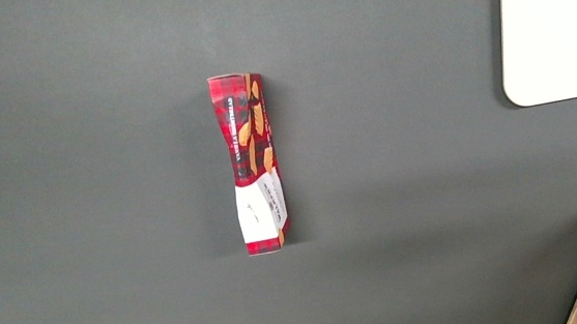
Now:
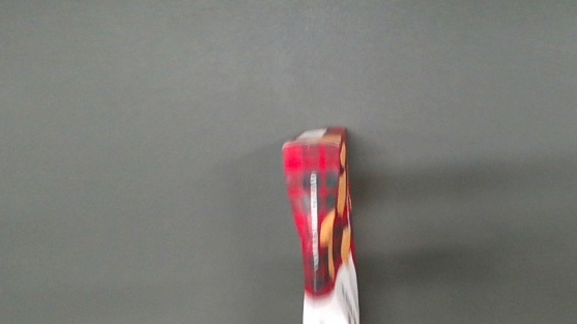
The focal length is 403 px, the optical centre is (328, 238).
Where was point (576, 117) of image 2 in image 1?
[423, 55]
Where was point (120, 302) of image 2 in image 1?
[104, 227]
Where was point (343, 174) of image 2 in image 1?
[258, 104]
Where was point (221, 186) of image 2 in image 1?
[173, 127]
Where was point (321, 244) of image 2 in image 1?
[241, 146]
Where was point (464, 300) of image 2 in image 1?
[365, 201]
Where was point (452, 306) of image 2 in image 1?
[357, 207]
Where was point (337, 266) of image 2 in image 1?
[260, 171]
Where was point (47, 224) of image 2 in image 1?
[41, 168]
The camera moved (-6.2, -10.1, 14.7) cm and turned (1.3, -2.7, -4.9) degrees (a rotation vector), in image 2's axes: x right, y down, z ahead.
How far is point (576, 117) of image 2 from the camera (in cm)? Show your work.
Same point in image 1: (423, 55)
Lens distortion: small
Without the rotation = (423, 55) rotated by (-1.3, 2.7, 4.9) degrees = (457, 73)
Disparity in x = 457 - 576 = -119 px
Pixels from centre = 457 - 328 = 129 px
Depth = (focal length × move right - pixels from centre × move ahead) / disparity = (403 × (-6.2) - 129 × 14.7) / (-119) = (-2498.6 - 1896.3) / (-119) = -4394.9 / (-119) = 36.9 cm
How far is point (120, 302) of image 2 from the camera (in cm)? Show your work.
Same point in image 1: (104, 227)
Lens distortion: small
Without the rotation = (104, 227) rotated by (-1.3, 2.7, 4.9) degrees = (130, 218)
Disparity in y = 218 - 302 = -84 px
Pixels from centre = 218 - 238 = -20 px
Depth = (focal length × move down - pixels from centre × move ahead) / disparity = (403 × (-10.1) - (-20) × 14.7) / (-84) = (-4070.3 - (-294)) / (-84) = -3776.3 / (-84) = 45.0 cm
